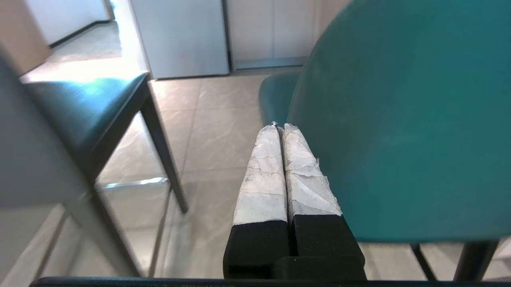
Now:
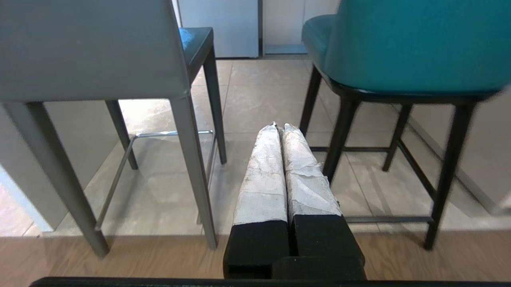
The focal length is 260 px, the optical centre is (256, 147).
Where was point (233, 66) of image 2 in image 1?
[202, 86]
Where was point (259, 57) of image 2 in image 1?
[229, 73]
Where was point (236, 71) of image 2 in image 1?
[204, 92]
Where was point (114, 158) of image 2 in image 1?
[59, 212]
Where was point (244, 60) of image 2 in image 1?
[214, 78]
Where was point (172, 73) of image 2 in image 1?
[58, 178]
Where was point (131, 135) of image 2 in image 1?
hidden
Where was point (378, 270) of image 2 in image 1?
out of view
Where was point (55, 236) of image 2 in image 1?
out of view
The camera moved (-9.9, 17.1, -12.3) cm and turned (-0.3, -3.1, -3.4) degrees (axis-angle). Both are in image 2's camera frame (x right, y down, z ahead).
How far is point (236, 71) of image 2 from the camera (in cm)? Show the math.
Match in image 1: (204, 92)
Lens distortion: small
Corrected for the turn = (204, 92) rotated by (0.3, 3.1, 3.4) degrees = (222, 89)
Shift in y = 89 − 71 = 18 px
Pixels from centre = 89 − 147 = -58 px
Depth = (focal length × move down − pixels from centre × move ahead) / shift = (260 × 17.1 − (-58) × (-12.3)) / 18 = (4446 − 713.4) / 18 = 3732.6 / 18 = 207.4 cm
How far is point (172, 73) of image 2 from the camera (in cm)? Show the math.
Match in image 1: (58, 178)
Lens distortion: small
Corrected for the turn = (58, 178) rotated by (0.3, 3.1, 3.4) degrees = (78, 165)
Shift in x = 78 − 172 = -94 px
Pixels from centre = 78 − 256 = -178 px
Depth = (focal length × move right − pixels from centre × move ahead) / shift = (260 × (-9.9) − (-178) × (-12.3)) / (-94) = (-2574 − 2189.4) / (-94) = -4763.4 / (-94) = 50.7 cm
